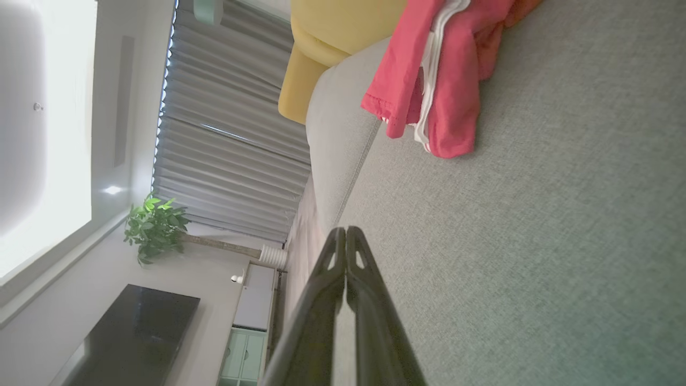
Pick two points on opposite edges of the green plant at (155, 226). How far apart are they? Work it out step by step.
Actual size ≈ 65.6 cm
Opposite edges: (141, 205), (172, 251)
Apparent size = √((172 − 141)² + (251 − 205)²) = 55 px
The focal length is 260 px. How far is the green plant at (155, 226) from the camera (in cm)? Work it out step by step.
Depth = focal length × actual size ÷ apparent size = 260 × 65.6 ÷ 55 = 310.1 cm
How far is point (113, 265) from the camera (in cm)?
279.4
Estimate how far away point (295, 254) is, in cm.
323.6
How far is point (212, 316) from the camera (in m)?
2.705
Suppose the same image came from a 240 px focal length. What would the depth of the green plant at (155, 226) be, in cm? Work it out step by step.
Depth = focal length × actual size ÷ apparent size = 240 × 65.6 ÷ 55 = 286.3 cm
